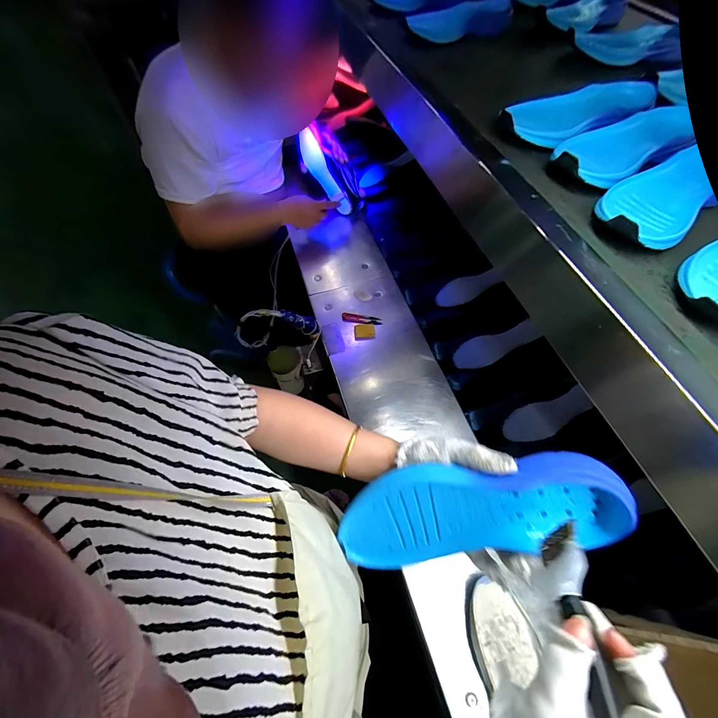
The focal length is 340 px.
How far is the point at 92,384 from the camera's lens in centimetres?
18.9

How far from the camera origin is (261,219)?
35.81 inches

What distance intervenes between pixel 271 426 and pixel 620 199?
0.499 metres

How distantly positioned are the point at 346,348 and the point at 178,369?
571 millimetres

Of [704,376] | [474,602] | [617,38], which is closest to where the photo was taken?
[704,376]

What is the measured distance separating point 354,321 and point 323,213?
337 mm

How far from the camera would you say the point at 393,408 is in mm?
745

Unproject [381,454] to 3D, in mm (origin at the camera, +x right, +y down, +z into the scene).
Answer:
(25, 106, 374)

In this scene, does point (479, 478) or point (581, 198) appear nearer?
point (479, 478)

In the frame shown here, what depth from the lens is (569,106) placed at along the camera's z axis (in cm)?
50.5

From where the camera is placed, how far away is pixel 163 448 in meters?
0.214

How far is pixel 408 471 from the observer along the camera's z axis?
1.106 feet

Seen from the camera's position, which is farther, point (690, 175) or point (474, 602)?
point (474, 602)

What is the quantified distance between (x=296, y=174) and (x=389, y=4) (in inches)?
23.09

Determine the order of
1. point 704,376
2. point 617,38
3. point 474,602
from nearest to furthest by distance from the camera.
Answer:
point 704,376 < point 474,602 < point 617,38

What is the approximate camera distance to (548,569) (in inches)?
10.51

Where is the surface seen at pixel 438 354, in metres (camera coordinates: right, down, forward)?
(0.208, -0.011, 0.875)

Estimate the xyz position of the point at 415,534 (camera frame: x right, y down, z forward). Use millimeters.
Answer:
(58, 179, 343)

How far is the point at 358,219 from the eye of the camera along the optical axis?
1.054 m

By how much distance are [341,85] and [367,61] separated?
18.01 inches

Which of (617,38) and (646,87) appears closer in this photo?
(646,87)

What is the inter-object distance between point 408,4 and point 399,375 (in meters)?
0.884

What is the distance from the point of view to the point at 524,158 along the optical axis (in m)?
0.504
